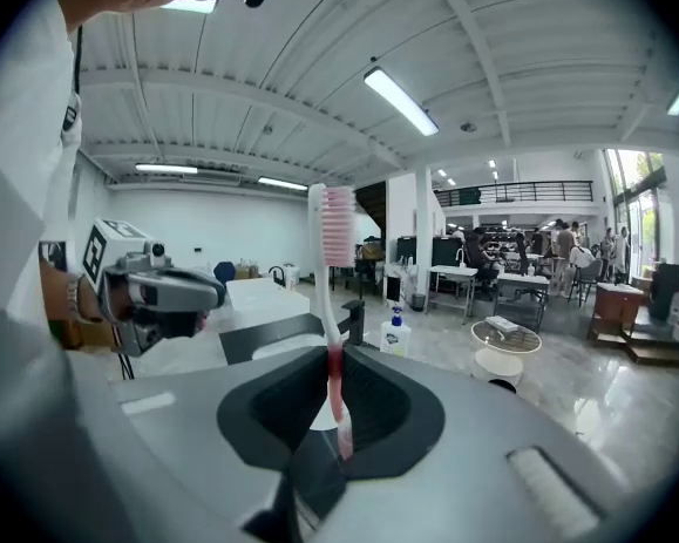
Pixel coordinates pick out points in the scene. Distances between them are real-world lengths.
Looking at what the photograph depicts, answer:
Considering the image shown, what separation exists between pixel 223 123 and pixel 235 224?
2814mm

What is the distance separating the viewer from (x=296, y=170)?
344.3cm

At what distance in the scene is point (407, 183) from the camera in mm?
3819

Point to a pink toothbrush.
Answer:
(325, 286)

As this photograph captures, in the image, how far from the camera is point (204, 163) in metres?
2.82

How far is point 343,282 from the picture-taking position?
16.064ft

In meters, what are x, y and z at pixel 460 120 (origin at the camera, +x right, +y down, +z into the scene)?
(1.643, -2.013, 1.634)

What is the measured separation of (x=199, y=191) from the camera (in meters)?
3.51

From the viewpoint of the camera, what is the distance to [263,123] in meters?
1.91

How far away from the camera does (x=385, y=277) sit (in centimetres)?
310.1

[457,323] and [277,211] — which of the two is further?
[277,211]

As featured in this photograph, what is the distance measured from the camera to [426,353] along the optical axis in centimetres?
172.6

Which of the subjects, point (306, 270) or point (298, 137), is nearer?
point (298, 137)

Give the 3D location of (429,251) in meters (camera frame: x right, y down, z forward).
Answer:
(1.596, -0.341, 2.919)

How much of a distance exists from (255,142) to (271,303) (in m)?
2.65

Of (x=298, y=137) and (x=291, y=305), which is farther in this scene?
(x=298, y=137)

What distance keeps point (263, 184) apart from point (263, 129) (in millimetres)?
2391

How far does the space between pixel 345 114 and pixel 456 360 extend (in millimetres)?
3195
